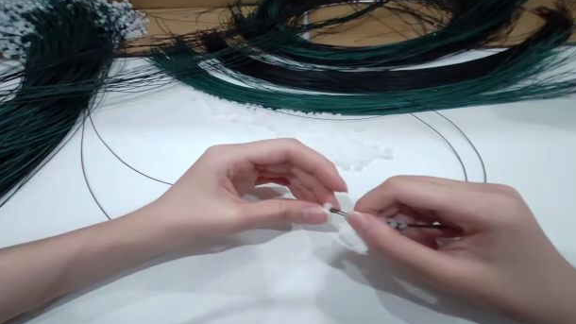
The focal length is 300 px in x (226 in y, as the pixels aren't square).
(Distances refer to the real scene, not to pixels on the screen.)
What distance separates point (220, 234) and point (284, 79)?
0.250 meters

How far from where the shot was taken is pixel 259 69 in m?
0.344

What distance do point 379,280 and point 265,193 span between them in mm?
108

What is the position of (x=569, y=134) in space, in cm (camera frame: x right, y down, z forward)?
(23.4, -2.9, 27.6)

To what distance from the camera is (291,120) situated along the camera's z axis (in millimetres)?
286

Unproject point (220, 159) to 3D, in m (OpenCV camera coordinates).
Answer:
(-0.037, -0.001, 0.160)

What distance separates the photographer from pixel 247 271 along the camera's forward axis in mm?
184

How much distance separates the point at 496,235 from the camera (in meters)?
0.135

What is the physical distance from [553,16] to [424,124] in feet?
0.940

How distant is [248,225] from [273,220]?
0.017m

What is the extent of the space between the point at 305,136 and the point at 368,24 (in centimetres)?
26.1

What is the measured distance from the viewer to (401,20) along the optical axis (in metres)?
0.401

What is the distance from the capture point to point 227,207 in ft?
0.501

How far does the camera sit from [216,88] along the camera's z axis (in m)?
0.324

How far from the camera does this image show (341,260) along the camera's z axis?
0.190 m

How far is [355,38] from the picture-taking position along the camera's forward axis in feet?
1.267

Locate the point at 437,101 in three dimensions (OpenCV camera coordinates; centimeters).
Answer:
(13.7, -7.4, 29.8)
